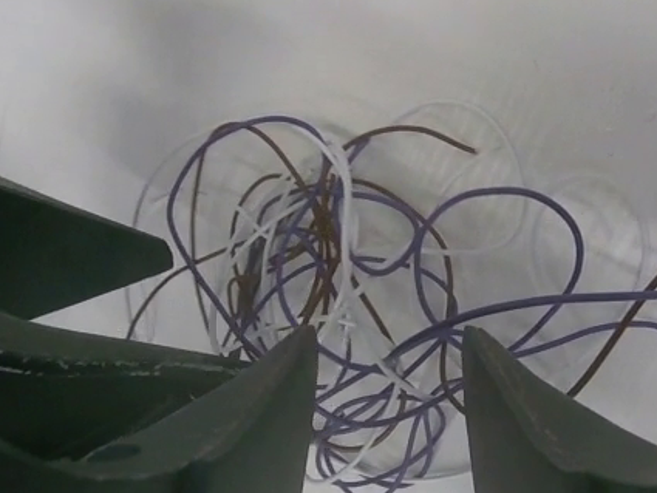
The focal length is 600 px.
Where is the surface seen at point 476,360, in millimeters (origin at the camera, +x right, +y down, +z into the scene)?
(32, 24, 127)

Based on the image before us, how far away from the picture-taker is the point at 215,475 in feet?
0.235

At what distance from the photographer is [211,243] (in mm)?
272

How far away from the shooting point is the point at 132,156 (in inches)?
11.60

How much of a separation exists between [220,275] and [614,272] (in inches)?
6.32

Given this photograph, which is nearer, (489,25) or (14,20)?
(489,25)

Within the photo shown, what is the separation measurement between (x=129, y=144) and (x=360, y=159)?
122mm

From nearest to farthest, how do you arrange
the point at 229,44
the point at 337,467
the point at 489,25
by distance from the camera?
1. the point at 489,25
2. the point at 337,467
3. the point at 229,44

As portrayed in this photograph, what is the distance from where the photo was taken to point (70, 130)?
1.035 feet

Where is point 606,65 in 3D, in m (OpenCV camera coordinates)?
(0.090, -0.058, 0.190)

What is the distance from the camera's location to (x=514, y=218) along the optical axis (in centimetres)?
20.5

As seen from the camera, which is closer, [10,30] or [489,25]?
[489,25]

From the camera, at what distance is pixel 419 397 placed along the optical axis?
0.223 metres

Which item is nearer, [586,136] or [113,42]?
[586,136]

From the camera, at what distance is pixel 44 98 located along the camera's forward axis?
1.067 feet

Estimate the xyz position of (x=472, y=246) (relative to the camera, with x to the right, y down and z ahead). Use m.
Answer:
(0.051, 0.000, 0.213)

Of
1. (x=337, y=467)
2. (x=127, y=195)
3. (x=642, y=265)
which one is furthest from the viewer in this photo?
(x=127, y=195)

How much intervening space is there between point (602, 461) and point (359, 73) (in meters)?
0.190

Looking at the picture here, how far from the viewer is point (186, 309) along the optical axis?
0.920ft

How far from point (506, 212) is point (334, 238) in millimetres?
68

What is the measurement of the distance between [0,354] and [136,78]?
20.1cm

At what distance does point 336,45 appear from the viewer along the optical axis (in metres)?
0.240
